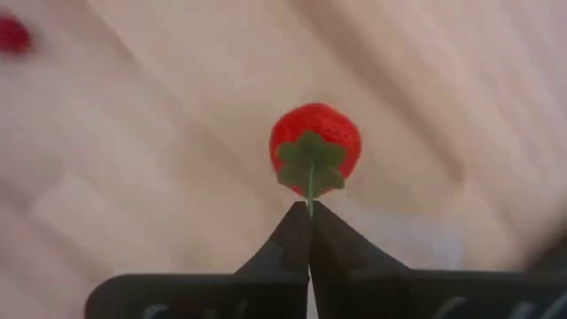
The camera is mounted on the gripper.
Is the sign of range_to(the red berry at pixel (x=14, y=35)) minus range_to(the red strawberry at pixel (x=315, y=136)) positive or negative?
positive

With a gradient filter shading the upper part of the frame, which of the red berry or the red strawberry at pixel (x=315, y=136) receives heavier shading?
the red berry

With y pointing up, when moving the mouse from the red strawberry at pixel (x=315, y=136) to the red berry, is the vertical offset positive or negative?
positive

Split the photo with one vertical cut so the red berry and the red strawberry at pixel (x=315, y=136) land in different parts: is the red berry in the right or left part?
left

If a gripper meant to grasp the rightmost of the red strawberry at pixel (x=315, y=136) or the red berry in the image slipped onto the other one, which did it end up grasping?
the red berry

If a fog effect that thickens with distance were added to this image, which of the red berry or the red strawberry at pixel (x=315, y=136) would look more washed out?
the red berry

